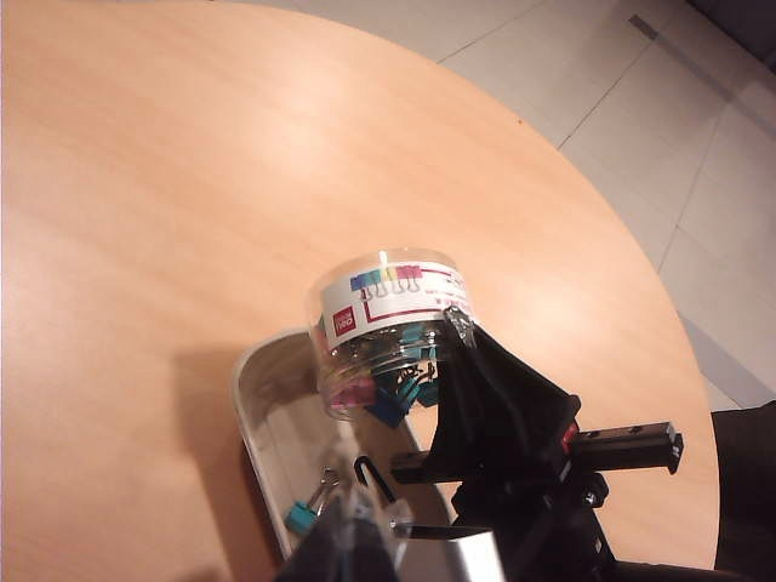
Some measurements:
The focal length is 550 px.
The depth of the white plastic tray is sixteen inches.
